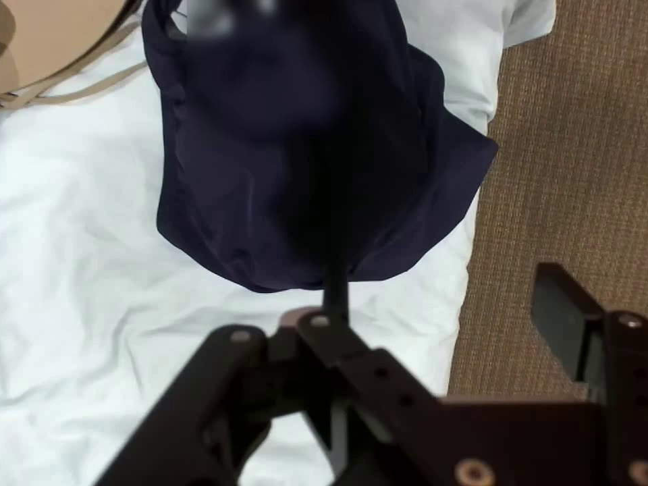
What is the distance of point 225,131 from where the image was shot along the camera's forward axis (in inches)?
13.51

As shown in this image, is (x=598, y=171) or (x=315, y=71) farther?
(x=598, y=171)

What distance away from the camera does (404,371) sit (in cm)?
9.5

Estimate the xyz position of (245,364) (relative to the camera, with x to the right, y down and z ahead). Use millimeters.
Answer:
(-17, 26, 107)

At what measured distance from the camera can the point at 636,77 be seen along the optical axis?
1267 millimetres

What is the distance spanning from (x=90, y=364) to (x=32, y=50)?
0.256 m

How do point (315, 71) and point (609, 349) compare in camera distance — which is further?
point (315, 71)

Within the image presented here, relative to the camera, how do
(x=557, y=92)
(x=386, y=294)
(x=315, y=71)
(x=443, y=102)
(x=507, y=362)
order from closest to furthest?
1. (x=315, y=71)
2. (x=443, y=102)
3. (x=386, y=294)
4. (x=557, y=92)
5. (x=507, y=362)

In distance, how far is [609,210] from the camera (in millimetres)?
1347

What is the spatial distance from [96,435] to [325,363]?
1.429ft

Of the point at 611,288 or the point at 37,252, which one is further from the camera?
the point at 611,288

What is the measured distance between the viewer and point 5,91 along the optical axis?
391mm

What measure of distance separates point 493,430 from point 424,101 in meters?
0.346

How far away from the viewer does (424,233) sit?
41.4 cm

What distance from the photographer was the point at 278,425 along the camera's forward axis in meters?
0.477

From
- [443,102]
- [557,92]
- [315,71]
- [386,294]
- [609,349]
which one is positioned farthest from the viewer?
[557,92]

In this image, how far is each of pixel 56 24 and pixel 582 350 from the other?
16.06 inches

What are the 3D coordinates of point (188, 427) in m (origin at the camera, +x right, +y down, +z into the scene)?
(-0.024, 0.032, 0.088)

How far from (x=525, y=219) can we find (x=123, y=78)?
118.6 centimetres

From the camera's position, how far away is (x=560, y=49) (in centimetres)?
123.8

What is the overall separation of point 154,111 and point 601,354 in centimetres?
38.1

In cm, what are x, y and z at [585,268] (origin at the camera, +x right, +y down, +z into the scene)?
(75.4, 7.5, 138.4)

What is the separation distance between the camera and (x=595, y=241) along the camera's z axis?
4.480 feet
